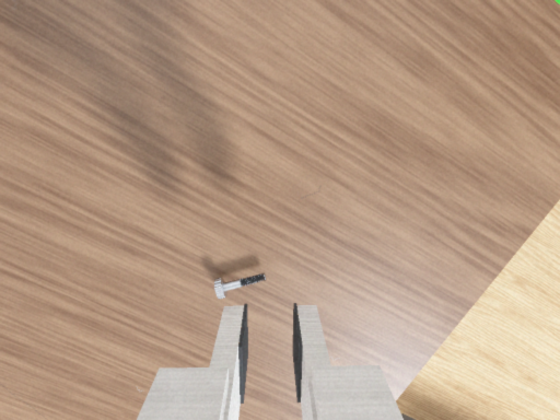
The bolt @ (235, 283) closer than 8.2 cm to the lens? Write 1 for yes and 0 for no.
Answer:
0
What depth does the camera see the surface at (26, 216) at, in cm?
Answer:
The camera is 14.4 cm from the surface at (26, 216).
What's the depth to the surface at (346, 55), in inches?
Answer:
It's roughly 5.4 in from the lens.
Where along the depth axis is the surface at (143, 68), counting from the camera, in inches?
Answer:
That's 5.2 in.
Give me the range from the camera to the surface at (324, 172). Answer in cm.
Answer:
14.9 cm from the camera.
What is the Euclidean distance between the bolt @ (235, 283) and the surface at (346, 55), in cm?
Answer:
Close to 11.0 cm.
